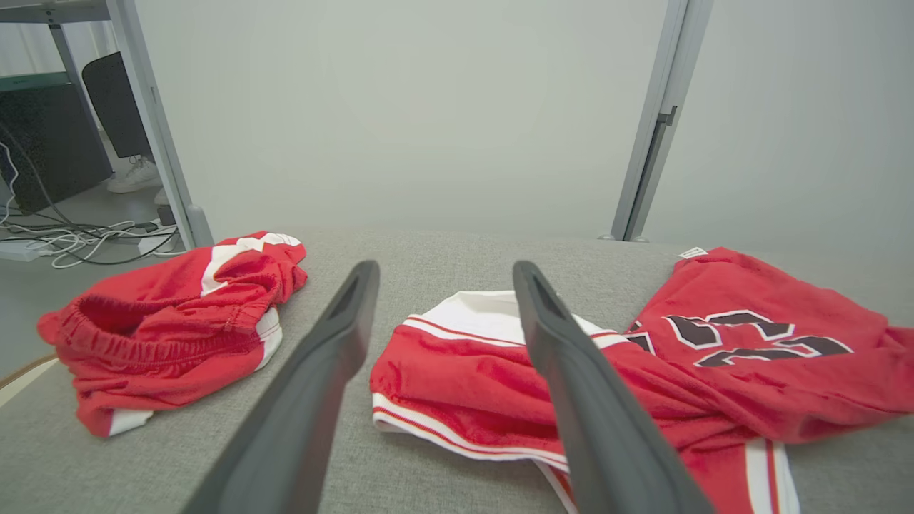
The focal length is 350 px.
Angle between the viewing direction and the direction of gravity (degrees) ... 60
